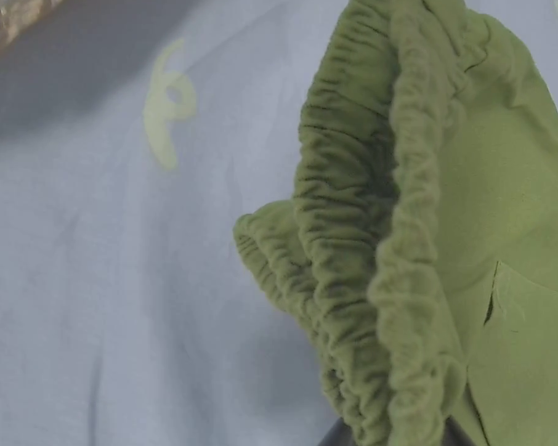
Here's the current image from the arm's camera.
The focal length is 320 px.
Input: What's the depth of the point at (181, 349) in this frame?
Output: 13.0 centimetres
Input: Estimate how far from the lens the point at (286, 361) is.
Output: 13.8 centimetres
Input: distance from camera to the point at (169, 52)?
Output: 14.1 centimetres
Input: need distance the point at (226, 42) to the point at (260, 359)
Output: 14.5 centimetres
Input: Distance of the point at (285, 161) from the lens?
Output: 14.8 centimetres
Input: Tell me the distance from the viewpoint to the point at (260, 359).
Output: 13.6 centimetres
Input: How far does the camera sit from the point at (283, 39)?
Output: 15.4 centimetres
